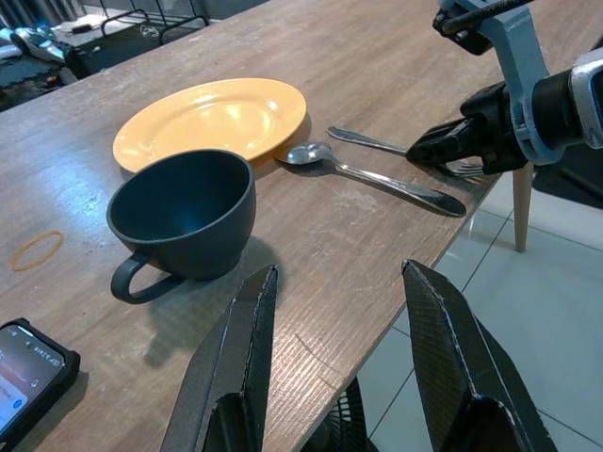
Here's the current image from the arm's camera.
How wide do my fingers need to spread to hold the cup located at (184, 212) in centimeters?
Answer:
Roughly 8.2 centimeters
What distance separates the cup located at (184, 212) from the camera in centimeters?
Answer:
Roughly 28.4 centimeters
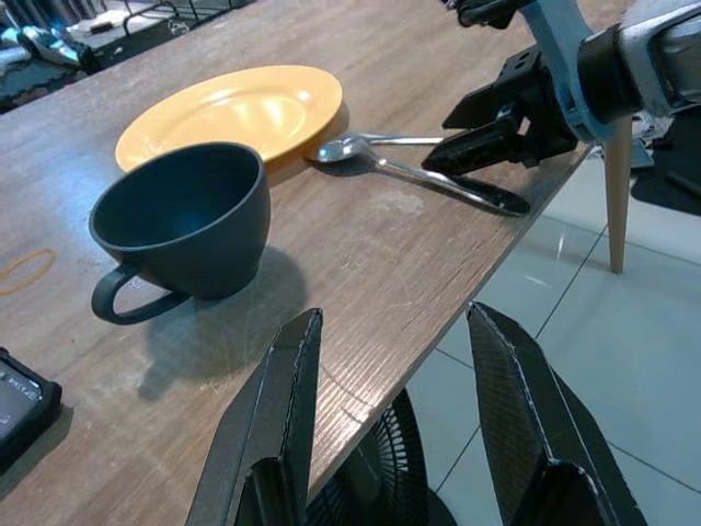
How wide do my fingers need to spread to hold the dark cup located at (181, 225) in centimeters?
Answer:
Roughly 8.3 centimeters
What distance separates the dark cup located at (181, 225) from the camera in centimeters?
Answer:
Roughly 27.5 centimeters
